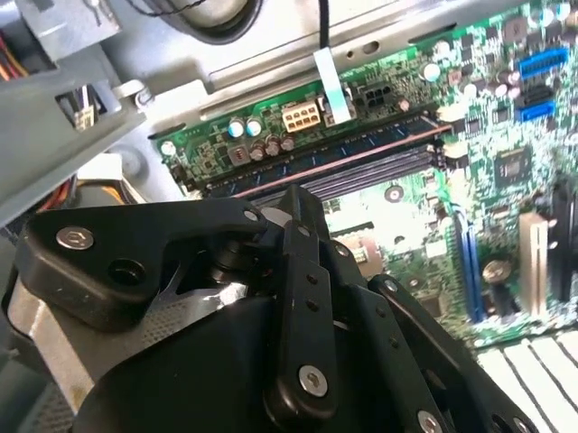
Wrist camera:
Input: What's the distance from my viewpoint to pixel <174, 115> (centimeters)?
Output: 20.5 centimeters
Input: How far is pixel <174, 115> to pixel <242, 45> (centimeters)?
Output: 5.5 centimeters
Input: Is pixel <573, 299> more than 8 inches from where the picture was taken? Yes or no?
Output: Yes
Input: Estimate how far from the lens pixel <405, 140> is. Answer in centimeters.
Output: 17.1 centimeters
